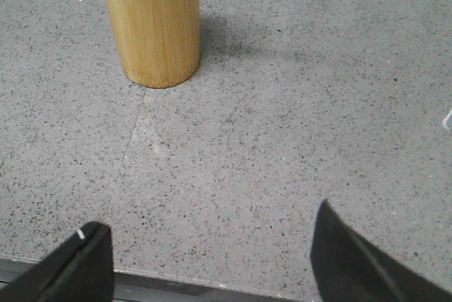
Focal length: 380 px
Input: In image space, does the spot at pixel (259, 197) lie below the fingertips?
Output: no
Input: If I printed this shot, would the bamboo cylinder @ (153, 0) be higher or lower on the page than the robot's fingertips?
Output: higher
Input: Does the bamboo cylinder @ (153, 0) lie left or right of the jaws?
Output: left
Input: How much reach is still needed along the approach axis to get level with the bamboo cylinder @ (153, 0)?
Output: approximately 21.0 centimeters
